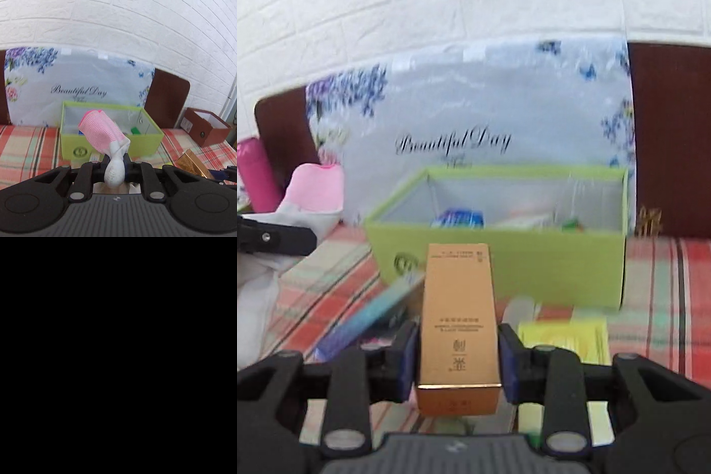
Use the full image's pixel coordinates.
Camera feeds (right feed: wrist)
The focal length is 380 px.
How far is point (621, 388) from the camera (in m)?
0.08
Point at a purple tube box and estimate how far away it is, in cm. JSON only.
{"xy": [363, 327], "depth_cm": 33.9}
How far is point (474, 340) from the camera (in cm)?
13.0
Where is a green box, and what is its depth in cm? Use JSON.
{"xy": [505, 261], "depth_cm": 36.5}
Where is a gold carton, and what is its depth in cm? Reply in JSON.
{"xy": [458, 317], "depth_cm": 13.8}
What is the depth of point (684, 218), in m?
0.42
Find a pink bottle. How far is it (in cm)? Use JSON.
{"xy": [256, 174], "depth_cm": 61.6}
